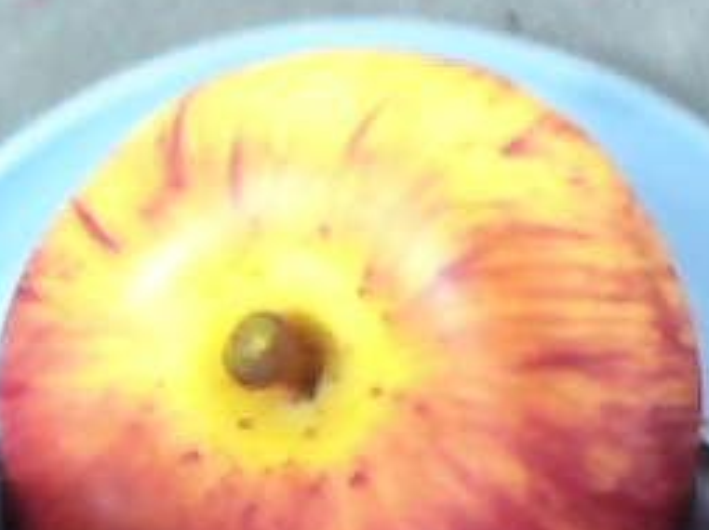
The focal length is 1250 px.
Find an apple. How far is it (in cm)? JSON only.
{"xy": [347, 377], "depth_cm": 11.3}
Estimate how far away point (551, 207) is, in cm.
11.6
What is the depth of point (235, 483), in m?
0.11
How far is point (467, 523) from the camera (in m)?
0.11
